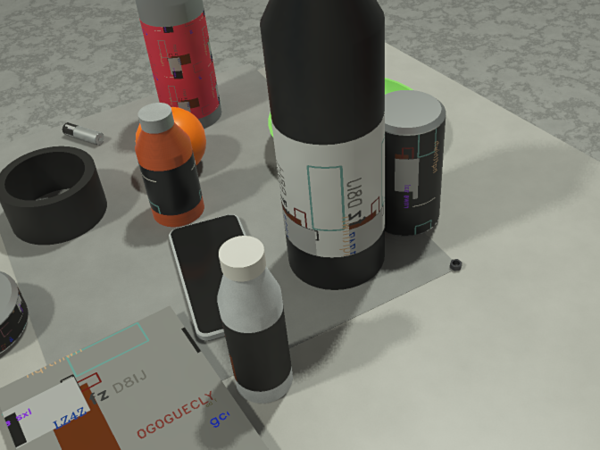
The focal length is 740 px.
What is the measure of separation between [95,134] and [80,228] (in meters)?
0.151

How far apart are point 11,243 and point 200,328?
0.236 meters

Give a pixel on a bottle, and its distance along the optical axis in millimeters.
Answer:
[168,167], 676 millimeters

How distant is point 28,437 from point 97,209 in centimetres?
25.3

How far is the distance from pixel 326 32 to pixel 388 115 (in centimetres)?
15.1

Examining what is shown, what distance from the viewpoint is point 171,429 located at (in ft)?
1.765

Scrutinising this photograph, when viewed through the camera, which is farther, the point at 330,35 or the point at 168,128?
the point at 168,128

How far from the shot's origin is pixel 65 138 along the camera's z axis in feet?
2.796

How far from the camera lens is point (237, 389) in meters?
0.573

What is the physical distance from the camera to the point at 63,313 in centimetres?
65.0

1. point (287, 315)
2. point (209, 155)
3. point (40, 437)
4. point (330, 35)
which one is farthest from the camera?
point (209, 155)

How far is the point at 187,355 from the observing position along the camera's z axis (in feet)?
1.927

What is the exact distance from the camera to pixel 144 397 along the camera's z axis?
1.840ft

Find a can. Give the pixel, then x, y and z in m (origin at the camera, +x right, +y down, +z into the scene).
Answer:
(412,162), at (0.096, -0.053, 0.626)

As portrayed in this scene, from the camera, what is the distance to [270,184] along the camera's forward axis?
76.2cm

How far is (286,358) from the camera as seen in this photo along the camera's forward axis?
54.9 centimetres

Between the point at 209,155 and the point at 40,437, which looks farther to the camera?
the point at 209,155

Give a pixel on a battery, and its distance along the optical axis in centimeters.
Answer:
(83, 133), 83.5 centimeters

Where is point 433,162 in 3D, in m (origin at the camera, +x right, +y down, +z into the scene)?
(0.115, -0.053, 0.636)

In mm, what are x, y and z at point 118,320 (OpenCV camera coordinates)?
(-155, 82, 638)
